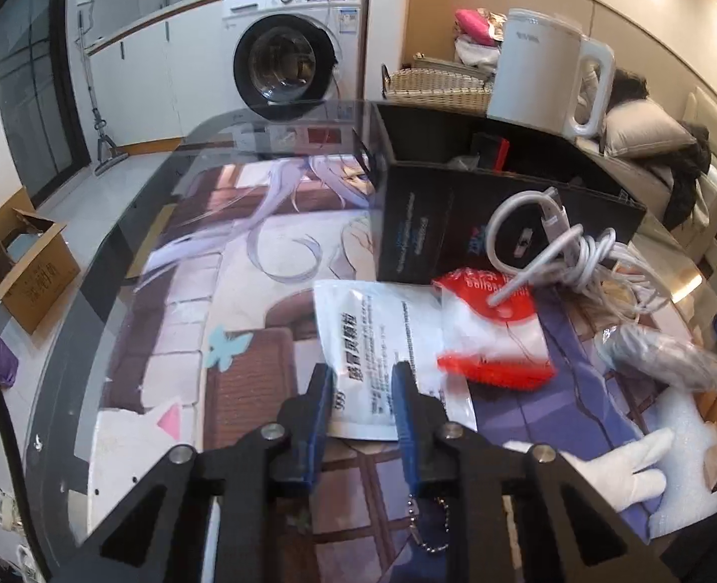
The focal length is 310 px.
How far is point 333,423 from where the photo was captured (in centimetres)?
11.7

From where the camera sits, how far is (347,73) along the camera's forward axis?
1.006 metres

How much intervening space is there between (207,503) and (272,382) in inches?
2.91

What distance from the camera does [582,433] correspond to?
0.364ft

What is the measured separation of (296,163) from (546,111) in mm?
377

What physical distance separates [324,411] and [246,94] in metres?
1.411

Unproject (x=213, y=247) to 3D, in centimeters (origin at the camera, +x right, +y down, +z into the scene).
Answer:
(-9.9, -3.0, 19.3)

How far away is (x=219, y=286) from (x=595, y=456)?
8.90 inches

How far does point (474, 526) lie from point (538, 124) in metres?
0.503

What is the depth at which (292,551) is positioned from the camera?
0.270 feet

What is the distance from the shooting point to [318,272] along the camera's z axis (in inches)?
7.06

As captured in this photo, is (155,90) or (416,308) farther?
(155,90)

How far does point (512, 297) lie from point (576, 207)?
2.47 inches

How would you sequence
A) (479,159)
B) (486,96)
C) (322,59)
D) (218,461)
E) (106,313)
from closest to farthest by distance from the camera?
(218,461) → (106,313) → (479,159) → (486,96) → (322,59)

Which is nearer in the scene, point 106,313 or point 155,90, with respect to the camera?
point 106,313

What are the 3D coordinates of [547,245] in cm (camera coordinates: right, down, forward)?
(10.6, -2.6, 14.9)

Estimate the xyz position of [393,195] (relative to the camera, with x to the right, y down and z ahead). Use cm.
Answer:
(1.5, -4.2, 13.1)

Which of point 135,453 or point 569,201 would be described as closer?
point 135,453

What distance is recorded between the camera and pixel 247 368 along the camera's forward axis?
0.136 m

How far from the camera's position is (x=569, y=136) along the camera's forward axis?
0.353 m

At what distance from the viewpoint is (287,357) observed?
14.1 cm

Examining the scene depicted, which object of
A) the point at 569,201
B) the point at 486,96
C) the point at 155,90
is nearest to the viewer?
the point at 569,201

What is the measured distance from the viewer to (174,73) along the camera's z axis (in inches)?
42.88
